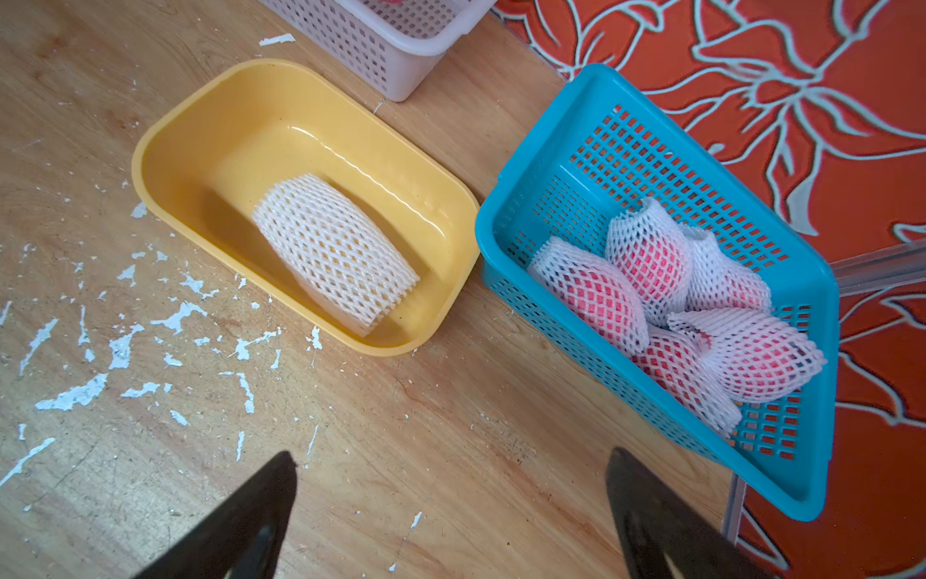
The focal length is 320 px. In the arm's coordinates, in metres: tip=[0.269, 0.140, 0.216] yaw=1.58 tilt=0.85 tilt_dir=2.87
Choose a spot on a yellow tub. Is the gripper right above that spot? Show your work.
Yellow tub: at (150, 145)
Spot straight below the gripper: (384, 428)
Offset right in the image ≈ -0.182 m
Offset up in the image ≈ 0.175 m
Image right, in the arm's axes = (cos(yaw), sin(yaw)) = (cos(1.58), sin(1.58)) = (-0.009, 1.000)
Image up, in the arm's axes = (-sin(yaw), cos(yaw)) = (-1.000, -0.009)
Move = offset right × image right + offset up × image up = -0.182 × (-0.009, 1.000) + 0.175 × (-1.000, -0.009) = (-0.173, -0.184) m
Goal = tip + move = (0.269, 0.140) + (-0.173, -0.184) = (0.096, -0.044) m
Distance to move = √((-0.173)² + (-0.184)²) = 0.253 m
Lined up (within 0.02 m)? 0.253 ≥ 0.02, so no
